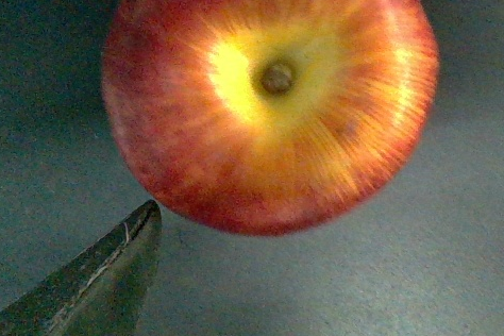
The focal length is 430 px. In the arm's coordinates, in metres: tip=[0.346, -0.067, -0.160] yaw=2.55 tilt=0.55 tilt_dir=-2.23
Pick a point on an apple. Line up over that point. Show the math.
Apple: pixel (270, 61)
Spot straight below the gripper: (333, 219)
Error right in the image ~ -0.015 m
Error up in the image ~ 0.035 m
Image right, in the arm's axes = (cos(yaw), sin(yaw)) = (cos(2.55), sin(2.55)) = (-0.830, 0.558)
Image up, in the arm's axes = (-sin(yaw), cos(yaw)) = (-0.558, -0.830)
Move = error right * image right + error up * image up = -0.015 * (-0.830, 0.558) + 0.035 * (-0.558, -0.830) = (-0.007, -0.037) m
Goal = tip + move = (0.346, -0.067) + (-0.007, -0.037) = (0.339, -0.104) m
Distance to move = sqrt((-0.007)**2 + (-0.037)**2) = 0.038 m
Lined up already (within 0.02 m)? 0.038 >= 0.02, so no
